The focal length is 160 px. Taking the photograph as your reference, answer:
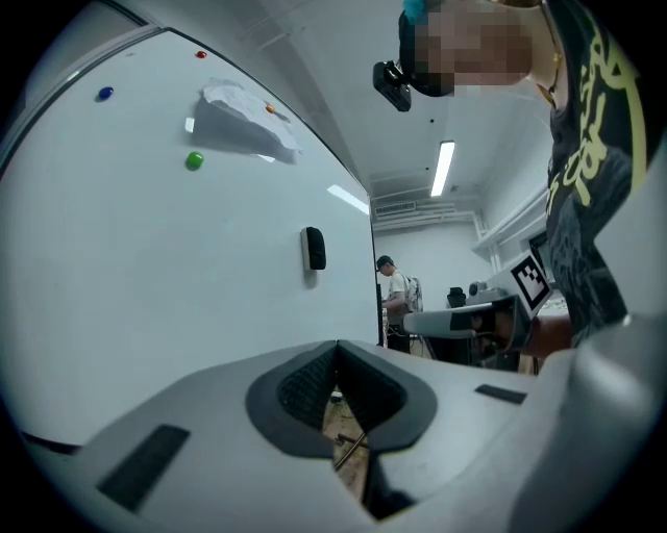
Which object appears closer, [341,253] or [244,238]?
[244,238]

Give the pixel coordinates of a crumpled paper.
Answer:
(246, 109)

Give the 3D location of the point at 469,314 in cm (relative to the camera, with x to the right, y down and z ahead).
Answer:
(13.8, 5.1, 12.5)

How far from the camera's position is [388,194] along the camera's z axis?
371.1 cm

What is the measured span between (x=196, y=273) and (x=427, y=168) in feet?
13.040

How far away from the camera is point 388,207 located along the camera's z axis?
3.976 meters

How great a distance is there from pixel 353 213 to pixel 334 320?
1.563 ft

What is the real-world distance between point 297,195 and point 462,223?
5.040 m

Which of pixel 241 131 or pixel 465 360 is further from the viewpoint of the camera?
pixel 241 131

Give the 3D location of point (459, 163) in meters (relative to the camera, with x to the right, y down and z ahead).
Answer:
(2.615, -2.109, 2.393)

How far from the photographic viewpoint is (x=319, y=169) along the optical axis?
0.517 metres

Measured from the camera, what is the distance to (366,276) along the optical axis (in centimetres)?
69.7

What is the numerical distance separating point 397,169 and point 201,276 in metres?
3.725

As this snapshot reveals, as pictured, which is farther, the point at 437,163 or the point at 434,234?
the point at 434,234

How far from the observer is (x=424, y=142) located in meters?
2.158

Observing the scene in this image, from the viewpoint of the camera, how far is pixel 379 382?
0.209 feet

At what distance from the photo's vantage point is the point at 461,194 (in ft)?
10.679

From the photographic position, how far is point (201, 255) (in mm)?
200
